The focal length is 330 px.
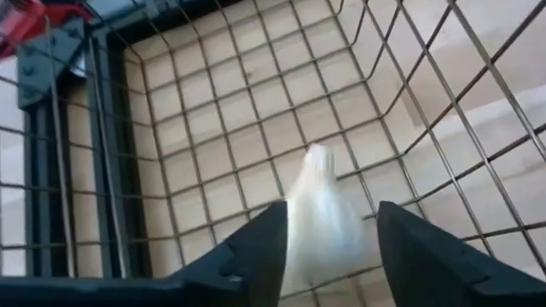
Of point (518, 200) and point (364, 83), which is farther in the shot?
point (364, 83)

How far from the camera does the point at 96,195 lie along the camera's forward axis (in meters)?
0.240

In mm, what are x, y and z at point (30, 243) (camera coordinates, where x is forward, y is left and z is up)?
(246, 176, -66)

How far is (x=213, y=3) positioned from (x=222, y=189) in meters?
0.155

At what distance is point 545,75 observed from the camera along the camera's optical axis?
19.1 cm

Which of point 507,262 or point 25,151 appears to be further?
point 25,151

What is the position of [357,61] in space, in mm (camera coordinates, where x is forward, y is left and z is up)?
(241, -63, 69)

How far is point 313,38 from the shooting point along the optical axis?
0.831 feet

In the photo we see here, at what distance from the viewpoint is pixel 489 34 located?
0.689 feet

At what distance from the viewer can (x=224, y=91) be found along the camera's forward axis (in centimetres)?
25.6

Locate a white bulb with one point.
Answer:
(321,223)

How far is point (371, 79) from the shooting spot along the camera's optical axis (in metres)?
0.234

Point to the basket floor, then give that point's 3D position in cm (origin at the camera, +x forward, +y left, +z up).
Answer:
(222,127), at (24.9, 3.7, 1.9)

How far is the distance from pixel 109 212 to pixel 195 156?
0.072 metres

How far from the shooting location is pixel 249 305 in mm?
63

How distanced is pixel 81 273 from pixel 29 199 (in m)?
0.074

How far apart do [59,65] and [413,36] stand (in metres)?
0.283

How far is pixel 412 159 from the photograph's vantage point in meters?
0.213
